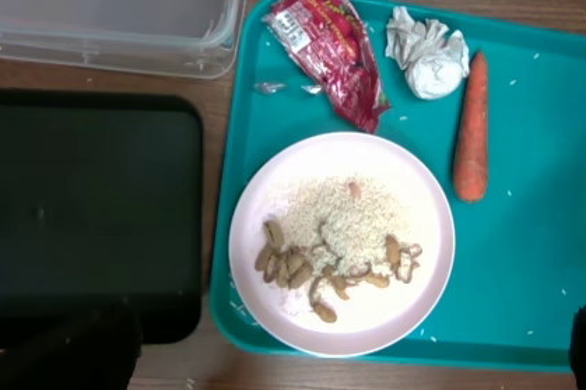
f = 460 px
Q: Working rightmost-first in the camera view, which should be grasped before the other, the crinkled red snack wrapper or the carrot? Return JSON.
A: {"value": "the carrot"}
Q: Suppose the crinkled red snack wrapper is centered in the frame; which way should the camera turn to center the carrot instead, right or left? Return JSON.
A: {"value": "right"}
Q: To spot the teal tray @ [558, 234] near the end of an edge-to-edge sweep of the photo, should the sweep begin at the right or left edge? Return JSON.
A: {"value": "left"}
